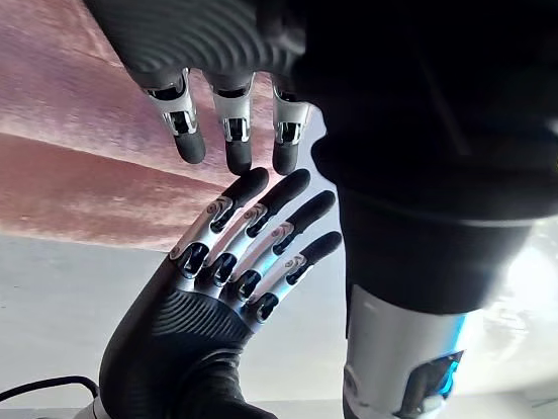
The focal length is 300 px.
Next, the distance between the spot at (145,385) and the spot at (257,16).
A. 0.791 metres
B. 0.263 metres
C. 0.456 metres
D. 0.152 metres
D. 0.152 metres
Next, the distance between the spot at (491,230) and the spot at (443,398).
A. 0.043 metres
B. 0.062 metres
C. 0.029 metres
B. 0.062 metres
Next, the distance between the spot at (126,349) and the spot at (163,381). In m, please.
0.022 metres
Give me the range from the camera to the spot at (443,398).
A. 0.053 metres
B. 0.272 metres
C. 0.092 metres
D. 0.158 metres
C. 0.092 metres
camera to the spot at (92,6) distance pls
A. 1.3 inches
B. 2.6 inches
B. 2.6 inches
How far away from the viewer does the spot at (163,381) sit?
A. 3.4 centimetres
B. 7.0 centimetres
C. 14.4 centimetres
C. 14.4 centimetres
